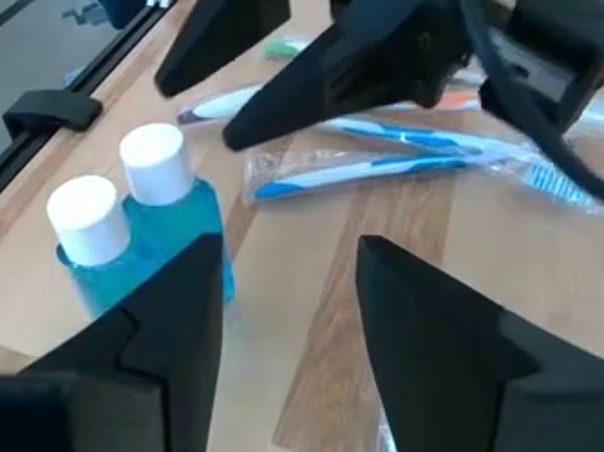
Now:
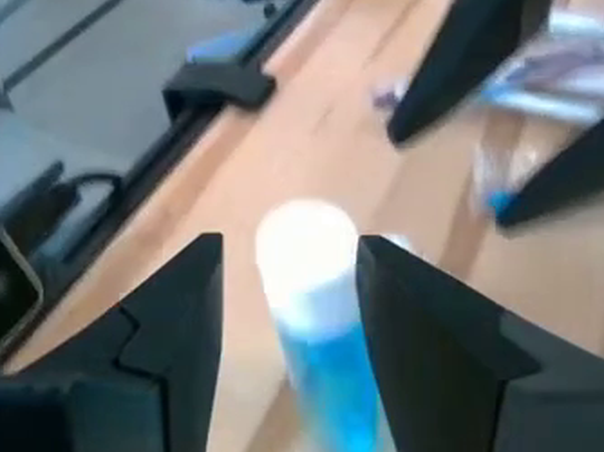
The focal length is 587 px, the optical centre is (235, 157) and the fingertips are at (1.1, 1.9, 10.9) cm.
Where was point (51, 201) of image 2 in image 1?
out of view
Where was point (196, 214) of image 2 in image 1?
[22, 222]
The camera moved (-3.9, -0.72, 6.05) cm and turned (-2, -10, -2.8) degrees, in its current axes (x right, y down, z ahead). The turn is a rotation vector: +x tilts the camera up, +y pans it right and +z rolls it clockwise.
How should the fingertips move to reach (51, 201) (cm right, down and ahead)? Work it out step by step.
Same point in image 1: out of view, so can't triangulate
Estimated depth ~ 23.8 cm
Right of the camera = (x - centre x) * depth / focal length = (51 - 235) * 23.8 / 587 = -7.5 cm
Down from the camera = (y - centre y) * depth / focal length = (201 - 157) * 23.8 / 587 = 1.8 cm
Offset = (right, down, depth) - fingertips = (-7.5, 1.8, 23.8) - (1.1, 1.9, 10.9) = (-8.6, -0.1, 12.9) cm
Between the fingers? no
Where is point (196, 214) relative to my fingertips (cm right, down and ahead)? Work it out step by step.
Same point in image 1: (22, 222)
Lens distortion: small
Without the rotation = (22, 222) rotated by (2, 10, 2.8) degrees = (130, 191)
Disparity in x = 130 - 196 = -66 px
Pixels from centre = 130 - 235 = -105 px
Depth = (focal length * move right - pixels from centre * move ahead) / disparity = (587 * (-3.9) - (-105) * 6.05) / (-66) = (-2289.3 - (-635.25)) / (-66) = -1654.05 / (-66) = 25.1 cm
Right of the camera = (x - centre x) * depth / focal length = (196 - 235) * 25.1 / 587 = -1.7 cm
Down from the camera = (y - centre y) * depth / focal length = (214 - 157) * 25.1 / 587 = 2.4 cm
Offset = (right, down, depth) - fingertips = (-1.7, 2.4, 25.1) - (1.1, 1.9, 10.9) = (-2.8, 0.5, 14.2) cm
Between the fingers? no
